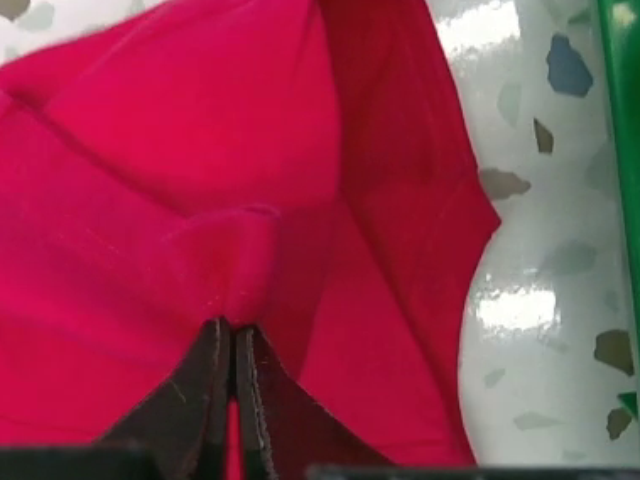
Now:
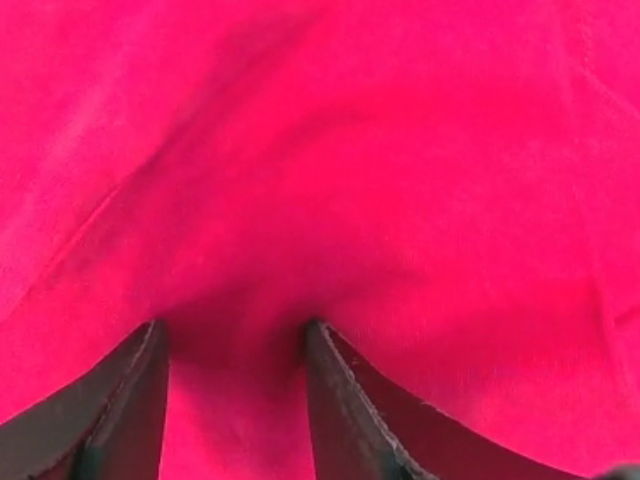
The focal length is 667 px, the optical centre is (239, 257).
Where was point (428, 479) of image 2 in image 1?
on the gripper
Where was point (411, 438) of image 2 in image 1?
on the gripper
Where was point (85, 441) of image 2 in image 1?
on the gripper
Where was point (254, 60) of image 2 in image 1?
out of view
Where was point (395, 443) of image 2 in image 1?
on the gripper
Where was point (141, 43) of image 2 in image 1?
out of view
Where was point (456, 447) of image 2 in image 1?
on the gripper
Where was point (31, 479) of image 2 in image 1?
on the gripper
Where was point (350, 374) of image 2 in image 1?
on the gripper
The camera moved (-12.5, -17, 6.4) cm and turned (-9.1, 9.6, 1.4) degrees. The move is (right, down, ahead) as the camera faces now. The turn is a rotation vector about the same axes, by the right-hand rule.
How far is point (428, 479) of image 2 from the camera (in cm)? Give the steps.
In image 1: it moves with the camera, so can't triangulate
Depth: about 6.2 cm
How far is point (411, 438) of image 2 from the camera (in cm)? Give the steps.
In image 1: it moves with the camera, so can't triangulate
Depth: about 8.2 cm
